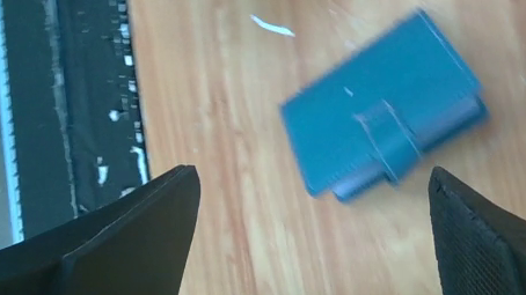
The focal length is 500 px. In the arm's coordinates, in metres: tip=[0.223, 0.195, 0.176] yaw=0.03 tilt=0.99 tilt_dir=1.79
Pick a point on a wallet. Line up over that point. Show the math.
Wallet: pixel (395, 101)
Where the gripper would land: (375, 170)
Offset right in the image ≈ 0.010 m
Offset up in the image ≈ 0.036 m
Image right, in the arm's axes = (cos(yaw), sin(yaw)) = (cos(0.03), sin(0.03)) = (1.000, 0.030)
Image up, in the arm's axes = (-sin(yaw), cos(yaw)) = (-0.030, 1.000)
Move = offset right · image right + offset up · image up = 0.010 · (1.000, 0.030) + 0.036 · (-0.030, 1.000) = (0.009, 0.036) m
Goal = tip + move = (0.223, 0.195) + (0.009, 0.036) = (0.232, 0.231) m
Length of the move = √(0.009² + 0.036²) = 0.037 m
Lined up before moving (within 0.02 m)? 0.037 ≥ 0.02, so no
